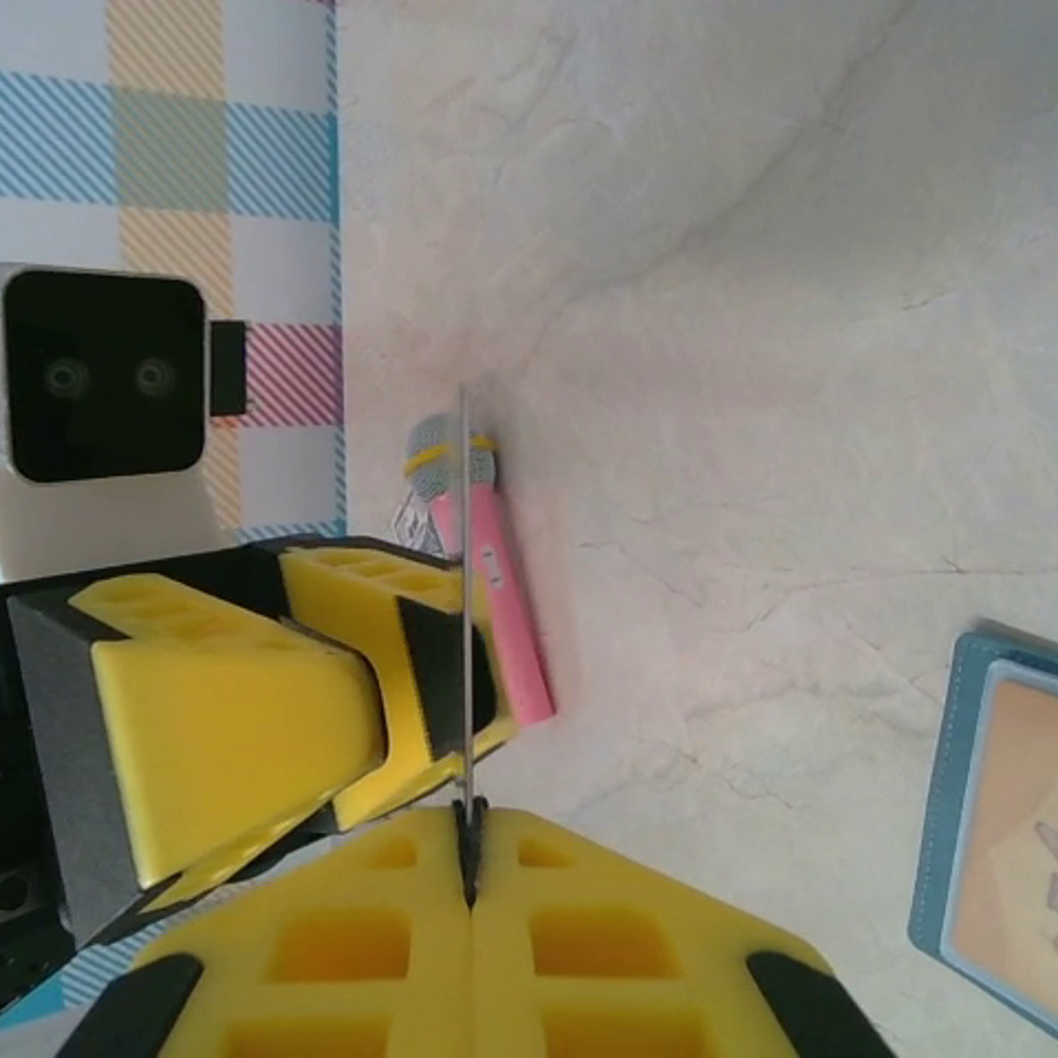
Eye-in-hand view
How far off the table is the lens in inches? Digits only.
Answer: 9.6
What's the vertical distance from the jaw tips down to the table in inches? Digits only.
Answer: 8.0
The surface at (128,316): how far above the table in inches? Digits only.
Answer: 8.7
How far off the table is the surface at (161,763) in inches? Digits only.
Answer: 9.1
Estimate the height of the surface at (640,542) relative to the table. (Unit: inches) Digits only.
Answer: 0.0
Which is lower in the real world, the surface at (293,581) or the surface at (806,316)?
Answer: surface at (806,316)
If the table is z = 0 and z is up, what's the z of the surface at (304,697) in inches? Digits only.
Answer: 8.3
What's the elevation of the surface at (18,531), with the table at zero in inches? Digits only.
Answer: 9.7
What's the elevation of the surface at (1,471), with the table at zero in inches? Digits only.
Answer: 9.7
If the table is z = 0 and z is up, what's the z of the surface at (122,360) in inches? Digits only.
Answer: 8.8
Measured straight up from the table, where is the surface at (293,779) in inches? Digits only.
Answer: 8.4
